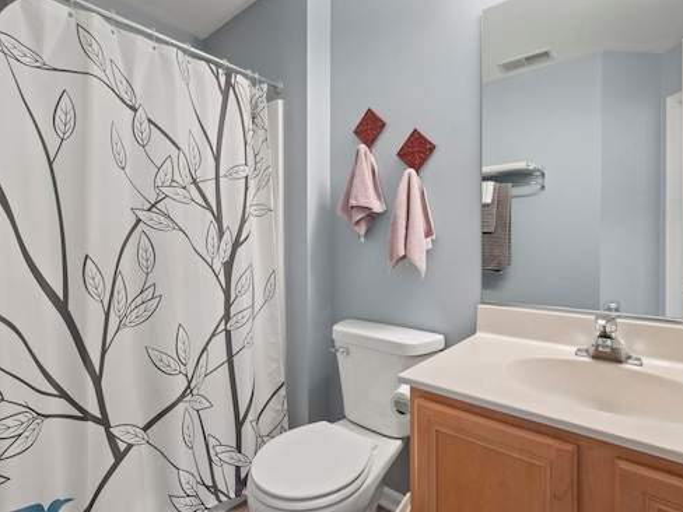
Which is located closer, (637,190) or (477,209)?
(637,190)

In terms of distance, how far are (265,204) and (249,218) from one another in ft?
0.35

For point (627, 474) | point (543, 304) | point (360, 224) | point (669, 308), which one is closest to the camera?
point (627, 474)

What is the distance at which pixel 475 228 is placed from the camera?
139 centimetres

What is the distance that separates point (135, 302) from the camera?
4.32 feet

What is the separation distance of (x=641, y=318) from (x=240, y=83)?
1.72m

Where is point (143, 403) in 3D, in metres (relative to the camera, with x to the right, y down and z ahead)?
(-0.71, 0.53, 1.35)

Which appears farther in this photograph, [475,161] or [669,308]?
[475,161]

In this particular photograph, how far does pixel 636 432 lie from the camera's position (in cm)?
67

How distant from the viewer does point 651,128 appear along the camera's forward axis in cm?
106

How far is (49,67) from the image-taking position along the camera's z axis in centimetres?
115

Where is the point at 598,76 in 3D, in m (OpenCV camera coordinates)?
(0.82, -0.58, 1.17)

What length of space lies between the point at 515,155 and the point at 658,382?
0.78 meters

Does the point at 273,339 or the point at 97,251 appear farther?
the point at 273,339

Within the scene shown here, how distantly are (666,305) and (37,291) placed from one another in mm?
1848

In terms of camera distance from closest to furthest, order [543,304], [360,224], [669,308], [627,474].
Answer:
[627,474] < [669,308] < [543,304] < [360,224]

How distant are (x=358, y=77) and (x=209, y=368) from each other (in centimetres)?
143

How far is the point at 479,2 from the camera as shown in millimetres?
1353

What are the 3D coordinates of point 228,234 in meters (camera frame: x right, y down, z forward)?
(-0.47, -0.09, 1.56)

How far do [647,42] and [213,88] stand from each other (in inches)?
59.5

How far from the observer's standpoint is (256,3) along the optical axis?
6.34 ft

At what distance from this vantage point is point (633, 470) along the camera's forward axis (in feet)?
2.18

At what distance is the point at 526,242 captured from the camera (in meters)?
1.29
